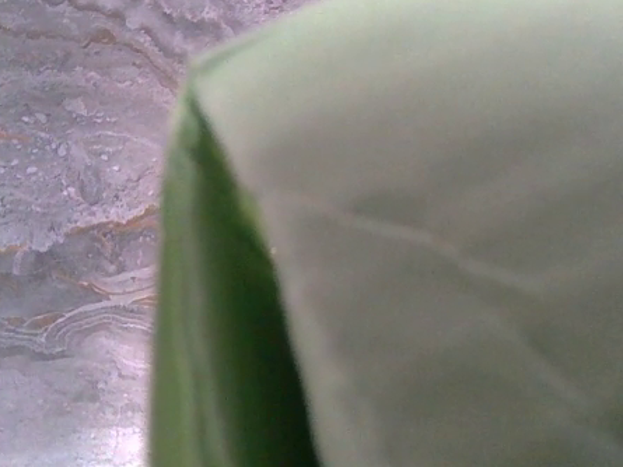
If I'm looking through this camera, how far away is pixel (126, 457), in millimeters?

267 millimeters or so.

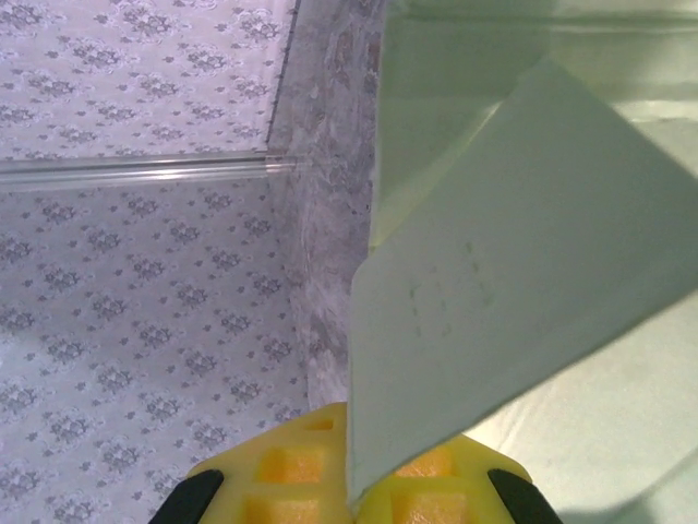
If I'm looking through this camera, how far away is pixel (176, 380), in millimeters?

689 millimeters or so.

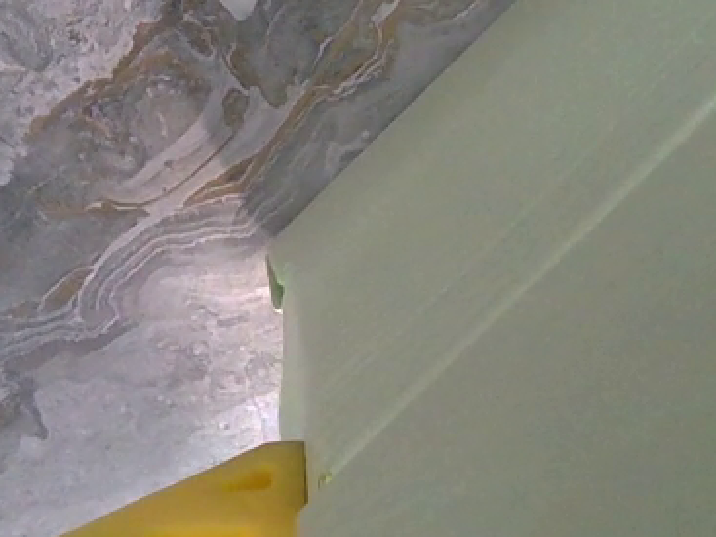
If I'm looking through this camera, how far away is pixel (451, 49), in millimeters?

201 millimeters or so.

